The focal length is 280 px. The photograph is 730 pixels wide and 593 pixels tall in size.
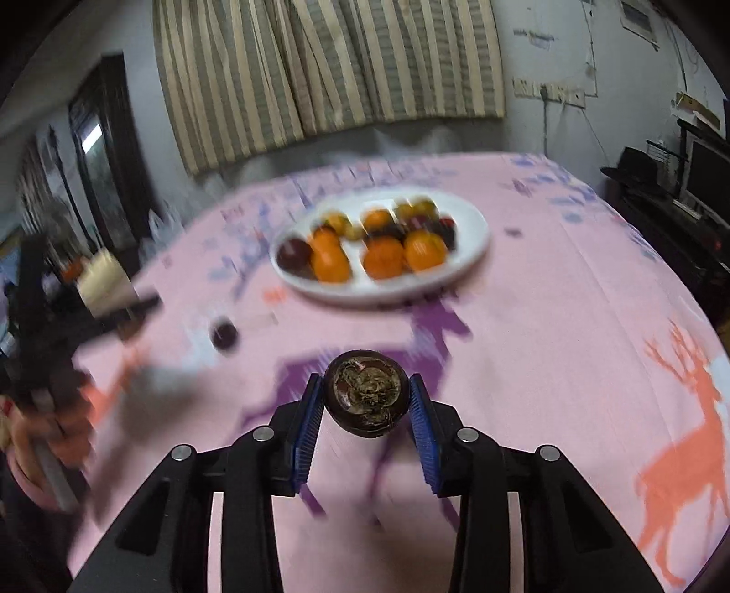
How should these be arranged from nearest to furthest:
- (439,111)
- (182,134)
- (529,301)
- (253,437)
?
1. (253,437)
2. (529,301)
3. (439,111)
4. (182,134)

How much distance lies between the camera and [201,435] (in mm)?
181

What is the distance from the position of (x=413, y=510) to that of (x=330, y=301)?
0.199 meters

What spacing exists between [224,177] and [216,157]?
0.166 meters

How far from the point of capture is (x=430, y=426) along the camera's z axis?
3.19 inches

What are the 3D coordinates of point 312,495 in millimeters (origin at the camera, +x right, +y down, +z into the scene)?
(-33, 112, 142)

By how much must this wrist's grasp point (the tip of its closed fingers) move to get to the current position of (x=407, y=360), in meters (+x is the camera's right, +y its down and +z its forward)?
(0.029, 0.000, 0.077)

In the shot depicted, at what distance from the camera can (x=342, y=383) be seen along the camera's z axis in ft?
0.388

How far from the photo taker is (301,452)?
0.241 feet

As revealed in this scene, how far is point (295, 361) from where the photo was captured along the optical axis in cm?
22.5

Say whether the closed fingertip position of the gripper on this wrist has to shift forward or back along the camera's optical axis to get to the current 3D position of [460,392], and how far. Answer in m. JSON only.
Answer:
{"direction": "forward", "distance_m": 0.048}

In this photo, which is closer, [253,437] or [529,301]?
[253,437]

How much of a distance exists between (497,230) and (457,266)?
0.138 m

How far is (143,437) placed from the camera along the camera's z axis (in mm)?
180

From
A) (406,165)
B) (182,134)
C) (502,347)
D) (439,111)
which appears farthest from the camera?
(182,134)

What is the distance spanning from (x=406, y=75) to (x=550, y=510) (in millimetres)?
1078

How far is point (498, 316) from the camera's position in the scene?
21.7 cm

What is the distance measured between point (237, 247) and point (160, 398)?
28.4 centimetres

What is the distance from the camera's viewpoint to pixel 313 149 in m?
1.017

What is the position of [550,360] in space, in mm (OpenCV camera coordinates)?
(136, 37, 174)

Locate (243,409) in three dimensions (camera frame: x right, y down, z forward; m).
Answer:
(-0.097, 0.078, 0.198)

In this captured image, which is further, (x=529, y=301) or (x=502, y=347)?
(x=529, y=301)

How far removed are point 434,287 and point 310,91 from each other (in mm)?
961

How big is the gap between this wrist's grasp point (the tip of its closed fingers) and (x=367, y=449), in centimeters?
6.0

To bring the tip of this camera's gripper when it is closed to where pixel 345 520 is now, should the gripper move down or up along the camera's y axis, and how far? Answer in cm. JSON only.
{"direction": "down", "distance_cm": 8.3}

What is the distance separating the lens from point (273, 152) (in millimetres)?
1034
